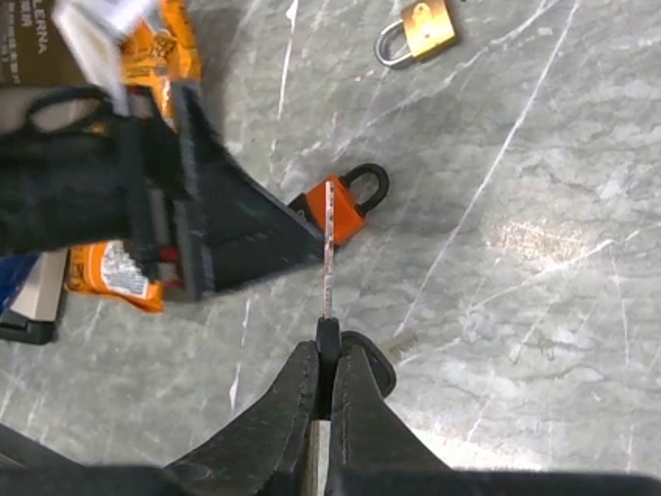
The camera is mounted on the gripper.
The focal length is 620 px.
Prompt: What's the depth to the point at x=145, y=451?
Response: approx. 53.1 centimeters

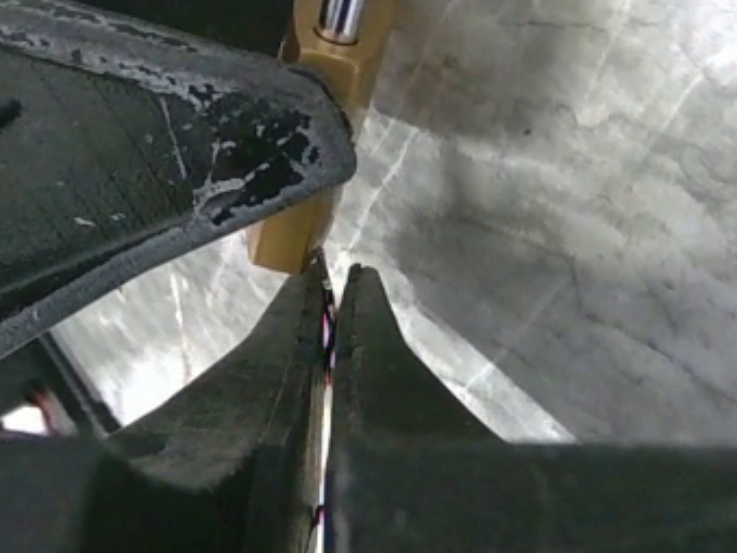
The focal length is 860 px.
Prompt: What's the depth to the point at x=157, y=416?
Response: approx. 8.5 centimeters

